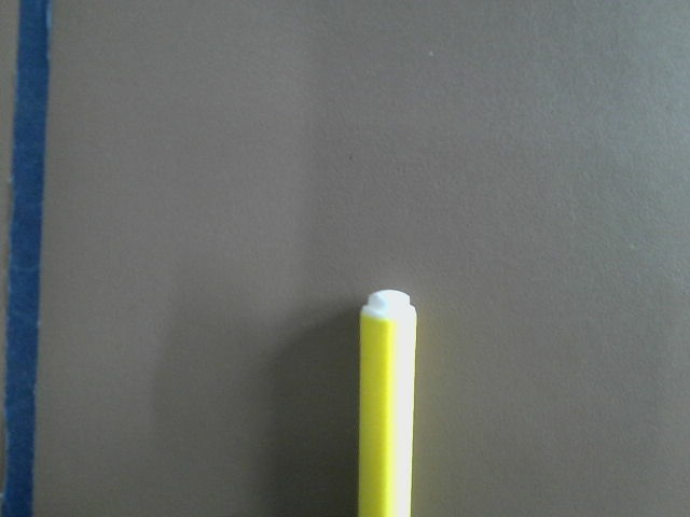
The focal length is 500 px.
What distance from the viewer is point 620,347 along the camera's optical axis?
0.502ft

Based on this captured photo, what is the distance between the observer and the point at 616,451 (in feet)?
0.509

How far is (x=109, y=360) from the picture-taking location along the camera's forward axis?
15.3 cm

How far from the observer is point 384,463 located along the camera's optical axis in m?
0.143

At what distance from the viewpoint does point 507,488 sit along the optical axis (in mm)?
156

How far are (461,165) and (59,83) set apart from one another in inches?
4.78

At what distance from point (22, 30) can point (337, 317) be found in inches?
4.96

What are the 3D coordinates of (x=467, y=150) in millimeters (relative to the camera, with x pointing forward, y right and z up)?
(148, 36, 32)

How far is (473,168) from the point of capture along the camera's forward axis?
0.149m

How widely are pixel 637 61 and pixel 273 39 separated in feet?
0.353

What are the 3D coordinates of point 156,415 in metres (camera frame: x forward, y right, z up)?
(0.154, -0.059, -0.049)

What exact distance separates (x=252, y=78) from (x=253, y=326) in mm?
74

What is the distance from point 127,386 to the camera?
154 millimetres

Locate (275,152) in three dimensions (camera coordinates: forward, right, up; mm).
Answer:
(148, -21, 31)

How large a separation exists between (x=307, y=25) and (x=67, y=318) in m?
0.114

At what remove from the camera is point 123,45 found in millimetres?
146

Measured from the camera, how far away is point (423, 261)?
0.151m

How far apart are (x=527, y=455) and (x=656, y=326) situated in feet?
0.183
